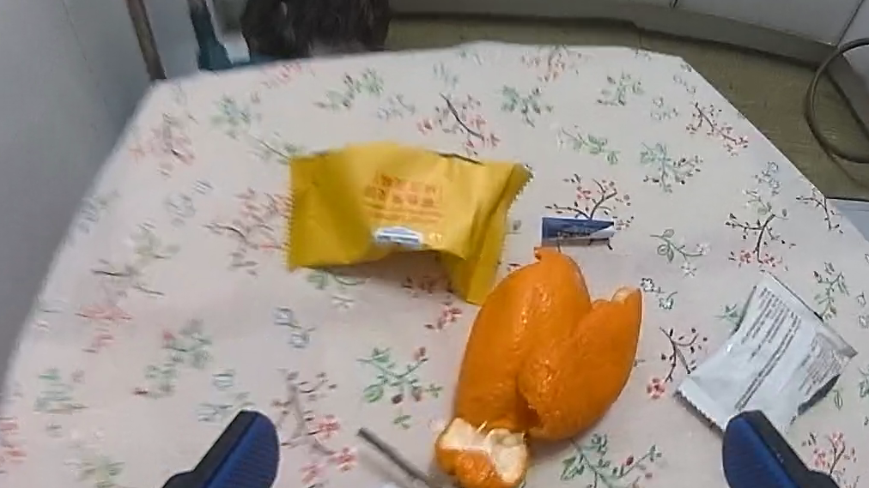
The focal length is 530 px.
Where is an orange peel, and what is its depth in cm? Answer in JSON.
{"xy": [548, 356], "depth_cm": 21.4}
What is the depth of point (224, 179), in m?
0.29
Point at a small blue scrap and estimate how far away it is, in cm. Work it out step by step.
Pixel: (575, 229)
Edges: (541, 230), (614, 230)
Apparent size = 614 - 541 = 73 px
True size ~ 4.3 cm
Distance from the camera = focal length * true size / apparent size = 530 * 4.3 / 73 = 31.2 cm
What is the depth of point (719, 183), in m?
0.34
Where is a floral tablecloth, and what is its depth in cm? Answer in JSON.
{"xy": [179, 330], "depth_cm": 23.9}
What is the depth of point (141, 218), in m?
0.27
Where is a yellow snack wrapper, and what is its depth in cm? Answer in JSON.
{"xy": [393, 219], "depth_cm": 24.6}
